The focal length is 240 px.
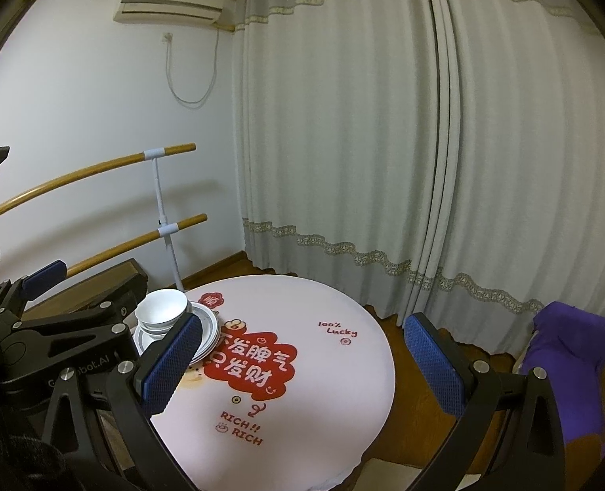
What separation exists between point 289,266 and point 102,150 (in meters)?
1.608

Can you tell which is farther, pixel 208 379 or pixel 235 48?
pixel 235 48

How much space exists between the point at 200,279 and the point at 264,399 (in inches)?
68.09

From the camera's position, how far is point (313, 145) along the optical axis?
4.331 feet

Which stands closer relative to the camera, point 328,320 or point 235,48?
point 328,320

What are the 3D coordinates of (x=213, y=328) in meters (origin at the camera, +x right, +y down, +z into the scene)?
(-0.188, 0.177, 0.473)

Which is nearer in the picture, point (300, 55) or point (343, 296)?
point (343, 296)

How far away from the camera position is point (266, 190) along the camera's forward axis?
1708 millimetres

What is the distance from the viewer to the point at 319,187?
140.9 centimetres

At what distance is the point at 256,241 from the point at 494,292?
1.676m

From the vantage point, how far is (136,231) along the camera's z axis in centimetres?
138.1

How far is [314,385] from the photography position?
390 mm

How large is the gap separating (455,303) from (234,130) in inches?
77.54

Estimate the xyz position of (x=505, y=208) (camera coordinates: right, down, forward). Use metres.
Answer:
(0.891, -0.161, 0.786)

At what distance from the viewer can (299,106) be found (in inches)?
50.31

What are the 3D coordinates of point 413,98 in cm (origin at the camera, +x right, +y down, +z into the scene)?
(48.6, -64.5, 84.8)

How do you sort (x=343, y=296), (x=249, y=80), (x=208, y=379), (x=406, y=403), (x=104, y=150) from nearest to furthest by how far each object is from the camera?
(x=208, y=379), (x=343, y=296), (x=406, y=403), (x=104, y=150), (x=249, y=80)

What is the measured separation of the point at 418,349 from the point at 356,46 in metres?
1.352

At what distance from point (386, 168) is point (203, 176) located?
133.7 centimetres

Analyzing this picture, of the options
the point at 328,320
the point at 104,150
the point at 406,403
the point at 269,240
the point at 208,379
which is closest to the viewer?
the point at 208,379

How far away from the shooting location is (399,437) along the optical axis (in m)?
0.745

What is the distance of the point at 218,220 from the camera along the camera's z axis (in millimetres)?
1953

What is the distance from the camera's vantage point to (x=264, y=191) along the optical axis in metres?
1.725
